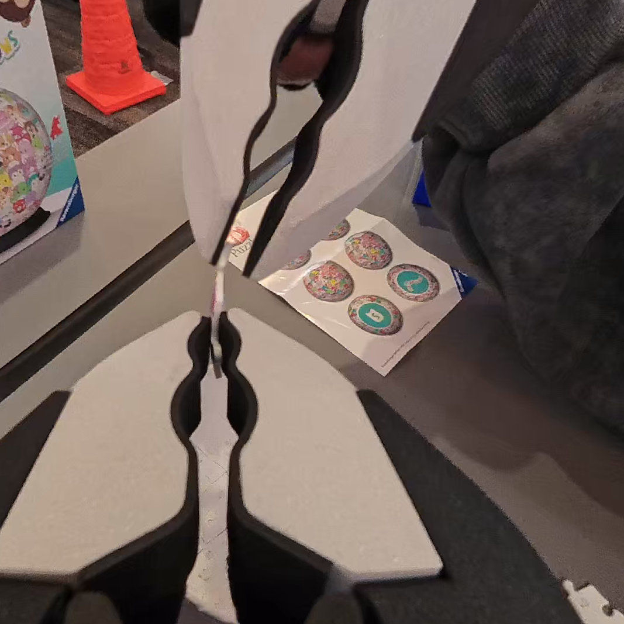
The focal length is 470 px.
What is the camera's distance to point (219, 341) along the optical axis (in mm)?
119

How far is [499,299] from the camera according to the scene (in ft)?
1.49

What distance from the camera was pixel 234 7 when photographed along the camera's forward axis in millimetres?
119

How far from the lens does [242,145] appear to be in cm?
12.4

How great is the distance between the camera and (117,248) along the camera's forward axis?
0.41 metres

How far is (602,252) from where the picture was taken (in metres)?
0.31

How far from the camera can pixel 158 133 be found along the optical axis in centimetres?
53.5

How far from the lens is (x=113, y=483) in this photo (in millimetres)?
68

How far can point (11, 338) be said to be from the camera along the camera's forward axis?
1.059ft
